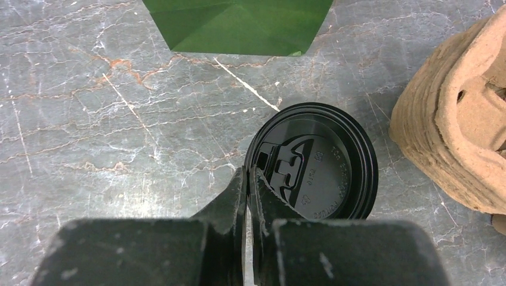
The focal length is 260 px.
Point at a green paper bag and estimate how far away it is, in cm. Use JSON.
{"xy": [238, 24], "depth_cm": 17.3}
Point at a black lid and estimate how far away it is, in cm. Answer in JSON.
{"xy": [334, 196], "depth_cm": 18.4}
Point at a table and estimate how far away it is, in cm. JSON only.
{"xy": [89, 119], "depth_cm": 19.9}
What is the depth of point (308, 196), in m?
0.18
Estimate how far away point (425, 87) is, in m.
0.14
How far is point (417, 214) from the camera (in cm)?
20.2
